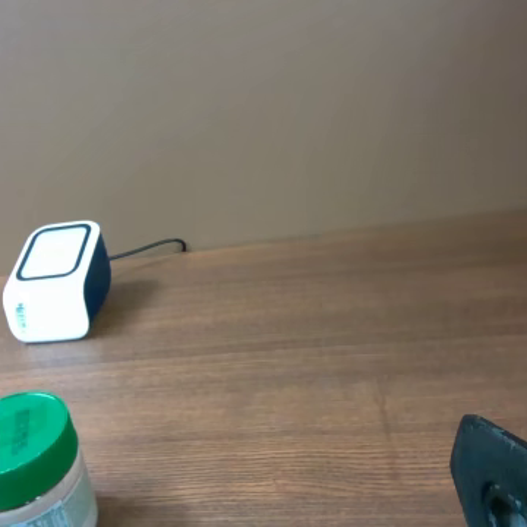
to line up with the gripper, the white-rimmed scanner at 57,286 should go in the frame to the right.
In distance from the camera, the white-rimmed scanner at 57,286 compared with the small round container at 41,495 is farther.
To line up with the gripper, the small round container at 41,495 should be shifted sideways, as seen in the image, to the right.
